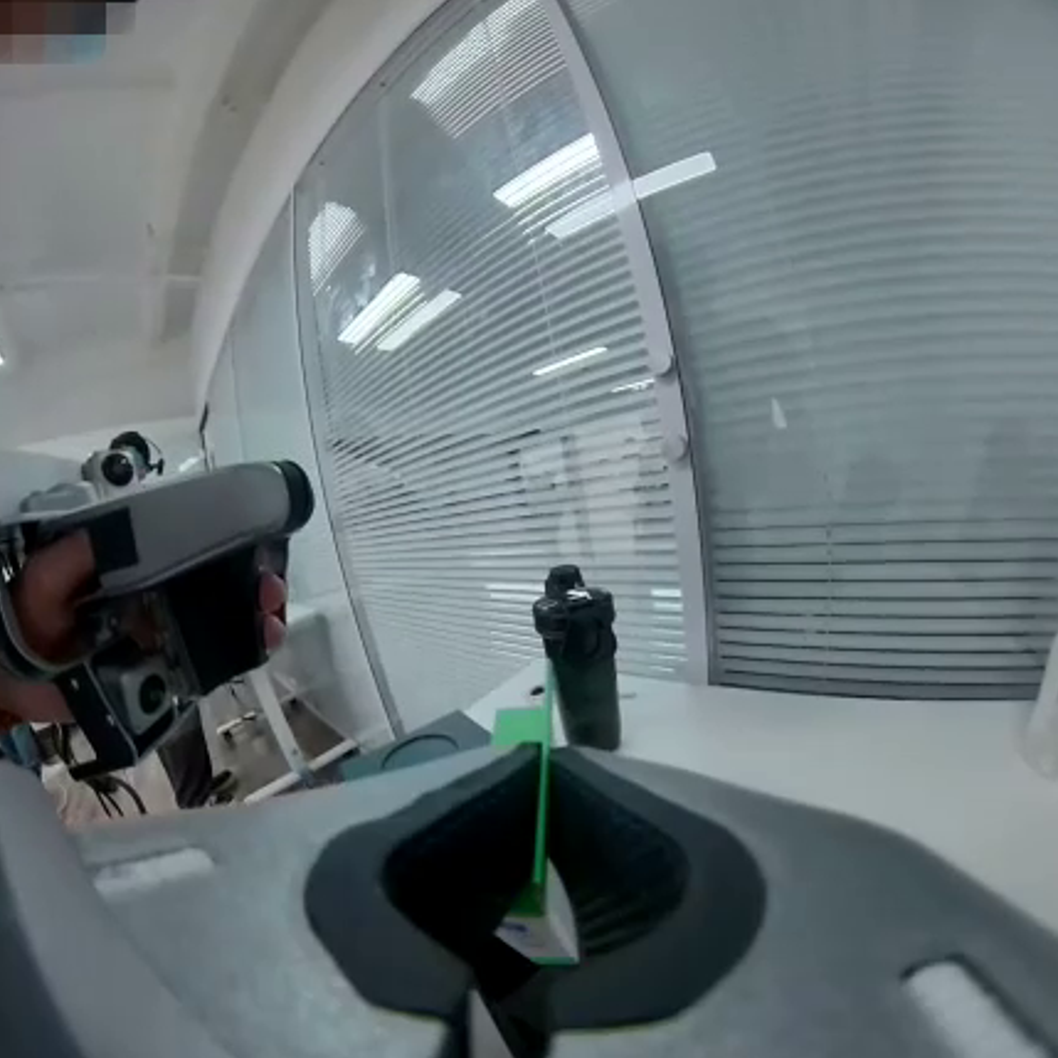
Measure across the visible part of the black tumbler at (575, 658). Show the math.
Actual size ~ 6.9 cm
Edges: (552, 660), (615, 655)
Size in the image = sqrt((615 - 552)**2 + (660 - 655)**2) = 63 px
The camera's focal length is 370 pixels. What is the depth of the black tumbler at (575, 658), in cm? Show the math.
Distance from the camera = focal length * actual size / size in the image = 370 * 6.9 / 63 = 40.5 cm
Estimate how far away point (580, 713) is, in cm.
40.1
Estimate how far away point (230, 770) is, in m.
1.543
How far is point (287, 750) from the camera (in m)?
1.460
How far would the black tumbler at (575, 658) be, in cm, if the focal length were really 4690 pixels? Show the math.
Distance from the camera = focal length * actual size / size in the image = 4690 * 6.9 / 63 = 513.7 cm
